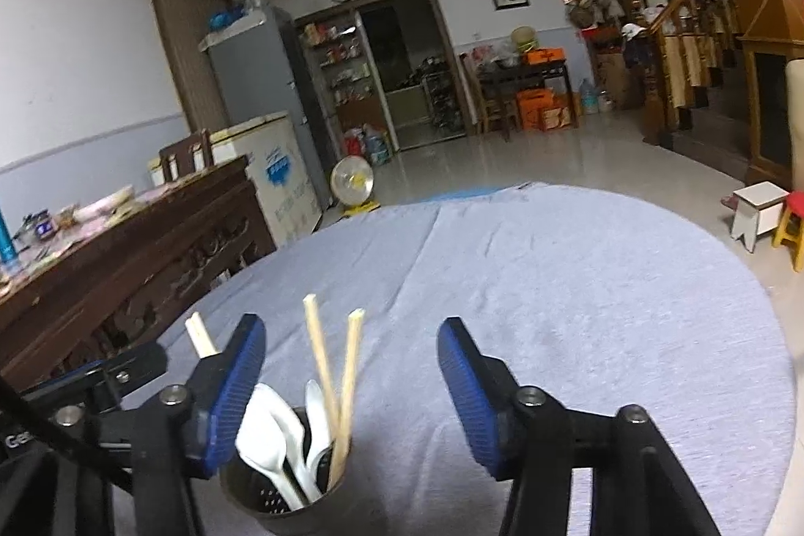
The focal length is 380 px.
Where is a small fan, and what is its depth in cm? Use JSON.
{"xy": [350, 180], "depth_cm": 273.0}
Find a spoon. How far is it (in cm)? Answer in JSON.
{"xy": [261, 448], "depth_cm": 19.0}
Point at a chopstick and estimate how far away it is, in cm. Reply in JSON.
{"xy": [343, 439], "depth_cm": 17.4}
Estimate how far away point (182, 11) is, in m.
2.48
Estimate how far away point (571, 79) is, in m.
3.83
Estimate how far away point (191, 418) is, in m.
0.07
